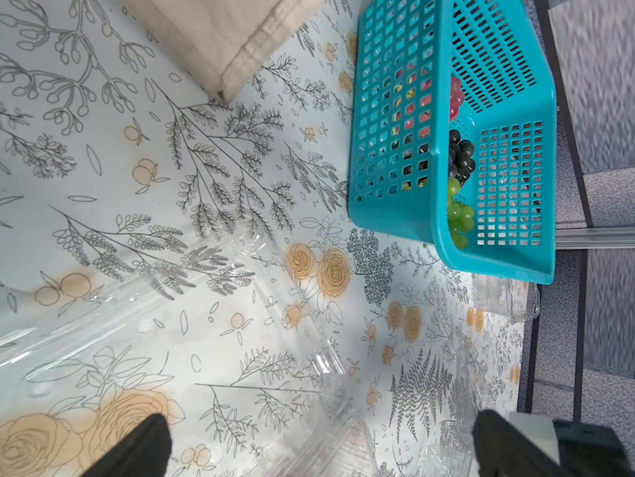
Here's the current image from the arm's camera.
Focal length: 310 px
**Question:** If I want the jaws centered on the teal basket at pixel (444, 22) vertically in the wrist view, how far up or down do I go? Report lengths in centimetres.
**Answer:** Roughly 11.8 cm up.

**Question:** teleop check: sideways distance from claw to the container at pixel (54, 387)? Report lengths in centimetres.
**Answer:** Estimate: 12.0 cm to the left.

**Question:** how far ahead along the gripper direction is the container at pixel (54, 387)
Report lengths in centimetres.
**Answer:** Estimated 3.9 cm.

**Question:** Along the approach axis only, how far from the fingertips to the teal basket? Report lengths in centimetres.
**Answer:** Around 18.6 cm to go.

**Question:** For alignment with the teal basket, what lateral step should the arm take? Report lengths in centimetres.
**Answer:** 8.4 cm to the right, approximately.

